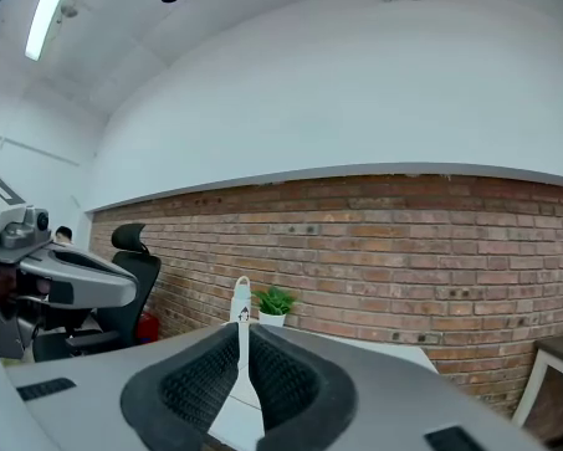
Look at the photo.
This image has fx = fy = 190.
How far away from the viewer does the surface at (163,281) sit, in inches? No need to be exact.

Approx. 45 inches.

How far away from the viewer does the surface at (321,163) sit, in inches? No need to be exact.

Approx. 30 inches.

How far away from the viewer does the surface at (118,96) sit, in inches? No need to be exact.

Approx. 72 inches.

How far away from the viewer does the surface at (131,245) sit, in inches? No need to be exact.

Approx. 35 inches.

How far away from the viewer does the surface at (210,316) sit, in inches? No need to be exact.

Approx. 38 inches.

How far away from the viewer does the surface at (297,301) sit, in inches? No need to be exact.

Approx. 33 inches.

